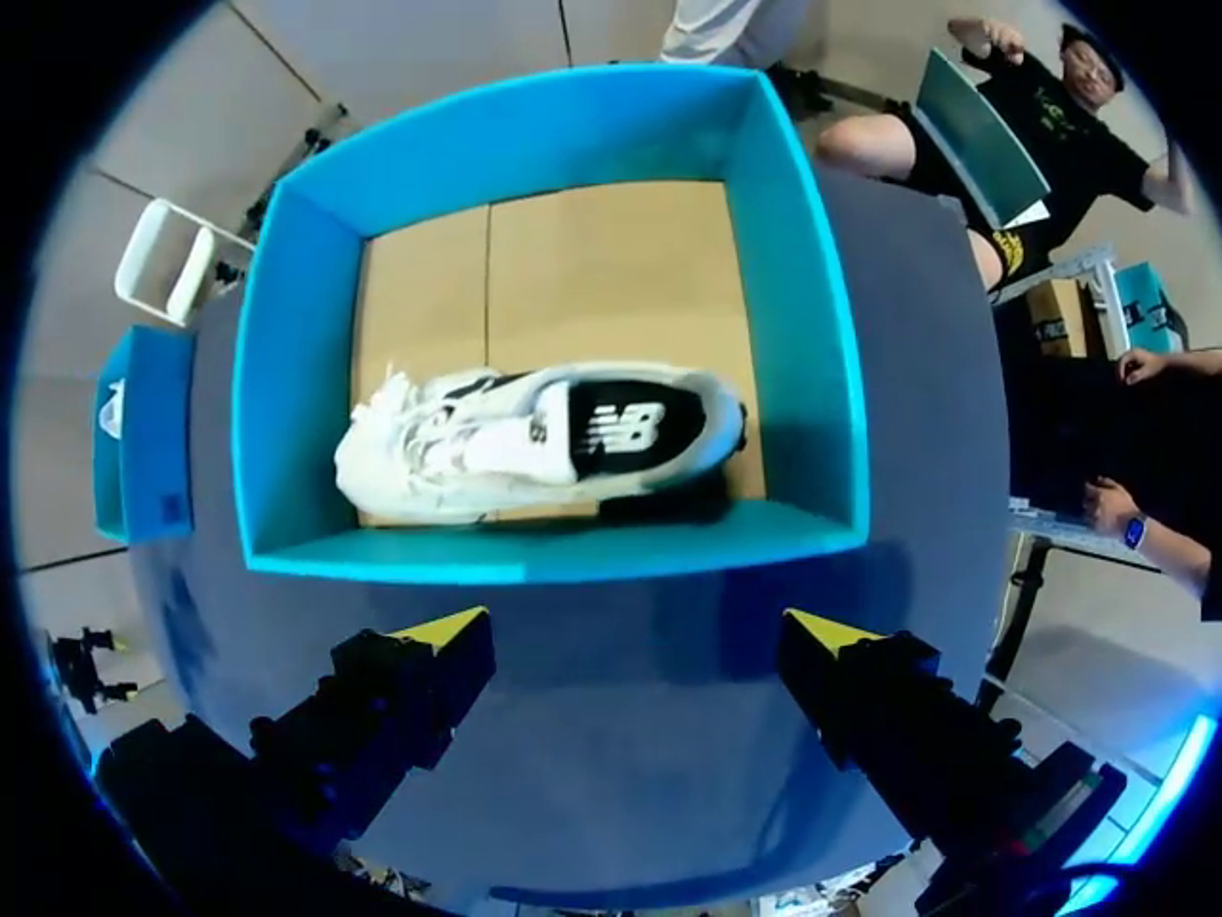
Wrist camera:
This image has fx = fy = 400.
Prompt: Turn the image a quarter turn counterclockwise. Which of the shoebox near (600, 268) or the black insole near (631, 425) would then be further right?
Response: the black insole

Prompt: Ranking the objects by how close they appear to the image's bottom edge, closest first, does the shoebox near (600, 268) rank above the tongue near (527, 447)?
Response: no

